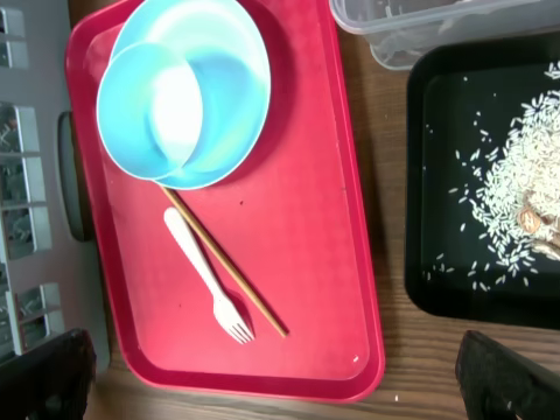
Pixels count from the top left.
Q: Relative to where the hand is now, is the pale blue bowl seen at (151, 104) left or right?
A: Left.
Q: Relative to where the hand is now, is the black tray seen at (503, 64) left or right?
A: Right.
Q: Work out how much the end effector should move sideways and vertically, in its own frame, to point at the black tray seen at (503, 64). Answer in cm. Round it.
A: Right: 16 centimetres, then up: 5 centimetres.
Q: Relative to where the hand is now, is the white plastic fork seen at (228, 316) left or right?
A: Left.
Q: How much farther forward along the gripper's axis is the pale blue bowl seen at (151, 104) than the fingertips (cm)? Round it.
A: 32 centimetres.
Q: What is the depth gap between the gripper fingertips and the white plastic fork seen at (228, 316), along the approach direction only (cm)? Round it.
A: 22 centimetres.
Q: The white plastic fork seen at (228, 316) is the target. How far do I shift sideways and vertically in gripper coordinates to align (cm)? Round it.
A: Left: 5 centimetres, then down: 18 centimetres.
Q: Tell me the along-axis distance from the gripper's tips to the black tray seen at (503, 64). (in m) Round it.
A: 0.21 metres.
